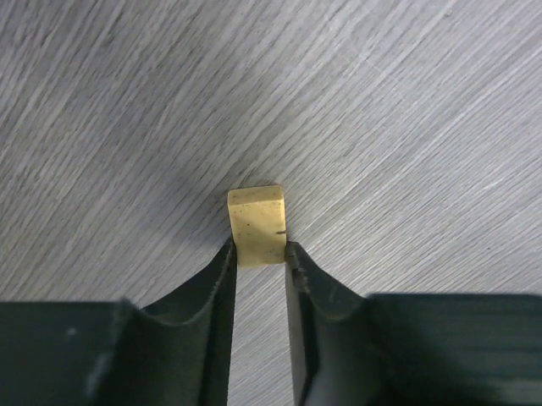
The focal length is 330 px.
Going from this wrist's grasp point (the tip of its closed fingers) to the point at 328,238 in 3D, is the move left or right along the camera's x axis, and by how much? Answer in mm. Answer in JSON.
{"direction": "right", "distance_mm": 29}

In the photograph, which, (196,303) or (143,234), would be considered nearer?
(196,303)

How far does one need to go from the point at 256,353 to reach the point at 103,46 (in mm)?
171

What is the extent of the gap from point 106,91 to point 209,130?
37 millimetres

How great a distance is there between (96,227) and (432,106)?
145 mm

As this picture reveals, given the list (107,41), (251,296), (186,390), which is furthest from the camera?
(251,296)

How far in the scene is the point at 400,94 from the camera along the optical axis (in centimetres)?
12.2

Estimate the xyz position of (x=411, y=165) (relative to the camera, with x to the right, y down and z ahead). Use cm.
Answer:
(5.8, -1.6, 13.8)

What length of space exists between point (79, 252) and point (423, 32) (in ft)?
0.53

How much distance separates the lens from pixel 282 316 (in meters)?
0.18

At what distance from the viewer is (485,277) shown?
17.8 cm

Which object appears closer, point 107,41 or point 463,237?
point 107,41

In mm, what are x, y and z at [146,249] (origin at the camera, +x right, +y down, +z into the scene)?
(-57, 20, 150)

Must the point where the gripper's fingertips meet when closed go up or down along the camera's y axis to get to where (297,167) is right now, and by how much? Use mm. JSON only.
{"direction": "up", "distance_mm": 33}

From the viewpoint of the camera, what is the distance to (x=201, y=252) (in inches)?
6.02

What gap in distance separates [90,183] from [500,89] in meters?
0.16

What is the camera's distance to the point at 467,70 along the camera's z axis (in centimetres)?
12.0

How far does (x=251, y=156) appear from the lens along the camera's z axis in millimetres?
130

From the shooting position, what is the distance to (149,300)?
16.6 centimetres

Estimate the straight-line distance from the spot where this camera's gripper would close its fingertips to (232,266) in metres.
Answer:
0.03

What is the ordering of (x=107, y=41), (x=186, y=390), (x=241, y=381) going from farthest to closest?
1. (x=241, y=381)
2. (x=107, y=41)
3. (x=186, y=390)

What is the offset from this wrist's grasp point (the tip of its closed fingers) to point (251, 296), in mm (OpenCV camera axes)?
(-7, 29, 21)

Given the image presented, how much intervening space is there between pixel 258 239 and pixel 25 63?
10.1 cm

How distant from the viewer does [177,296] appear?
8.5 cm

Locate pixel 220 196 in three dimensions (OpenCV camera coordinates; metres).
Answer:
(-0.021, -0.003, 0.138)

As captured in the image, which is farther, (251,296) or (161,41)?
(251,296)

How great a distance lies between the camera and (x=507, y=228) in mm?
161
